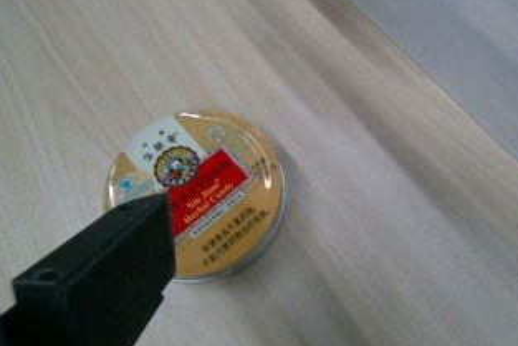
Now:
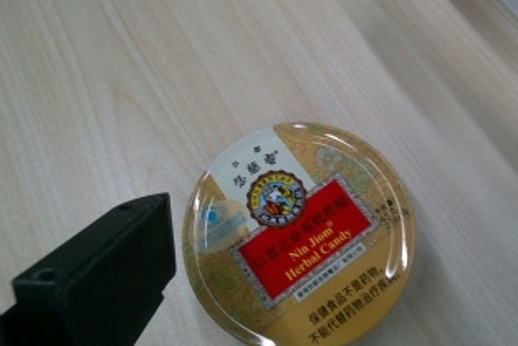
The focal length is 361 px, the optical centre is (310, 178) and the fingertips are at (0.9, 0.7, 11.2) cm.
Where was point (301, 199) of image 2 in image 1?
[195, 165]
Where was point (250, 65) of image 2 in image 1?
[165, 75]
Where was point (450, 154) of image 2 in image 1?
[324, 129]
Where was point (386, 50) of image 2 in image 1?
[273, 55]
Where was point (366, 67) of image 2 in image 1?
[257, 69]
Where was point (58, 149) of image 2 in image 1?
[4, 155]
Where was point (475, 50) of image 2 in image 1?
[343, 49]
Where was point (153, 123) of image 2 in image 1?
[85, 127]
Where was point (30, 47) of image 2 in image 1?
out of view
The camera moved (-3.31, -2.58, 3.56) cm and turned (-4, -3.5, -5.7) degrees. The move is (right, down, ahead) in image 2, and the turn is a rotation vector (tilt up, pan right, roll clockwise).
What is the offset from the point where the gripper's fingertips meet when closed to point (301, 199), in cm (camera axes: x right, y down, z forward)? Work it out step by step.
In image 1: (195, 165)
Lens distortion: small
Without the rotation = (195, 165) rotated by (4, 3.5, 5.7) degrees = (221, 130)
Parallax in x = 221 - 301 = -80 px
Pixels from centre = 221 - 310 = -89 px
Depth = (focal length * move right - pixels from centre * move ahead) / parallax = (361 * (-3.31) - (-89) * 3.56) / (-80) = (-1194.91 - (-316.84)) / (-80) = -878.07 / (-80) = 11.0 cm
Right of the camera = (x - centre x) * depth / focal length = (301 - 310) * 11.0 / 361 = -0.3 cm
Down from the camera = (y - centre y) * depth / focal length = (199 - 178) * 11.0 / 361 = 0.6 cm
From the fingertips = (right, down, depth) - fingertips = (-0.3, 0.6, 11.0) - (0.9, 0.7, 11.2) = (-1.2, -0.1, -0.2) cm
Between the fingers? yes
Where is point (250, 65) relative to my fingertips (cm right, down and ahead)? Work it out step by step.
In image 1: (165, 75)
Lens distortion: small
Without the rotation = (165, 75) rotated by (4, 3.5, 5.7) degrees = (199, 37)
Parallax in x = 199 - 250 = -51 px
Pixels from centre = 199 - 310 = -111 px
Depth = (focal length * move right - pixels from centre * move ahead) / parallax = (361 * (-3.31) - (-111) * 3.56) / (-51) = (-1194.91 - (-395.16)) / (-51) = -799.75 / (-51) = 15.7 cm
Right of the camera = (x - centre x) * depth / focal length = (250 - 310) * 15.7 / 361 = -2.6 cm
Down from the camera = (y - centre y) * depth / focal length = (65 - 178) * 15.7 / 361 = -4.9 cm
From the fingertips = (right, down, depth) - fingertips = (-2.6, -4.9, 15.7) - (0.9, 0.7, 11.2) = (-3.5, -5.6, 4.5) cm
Between the fingers? no
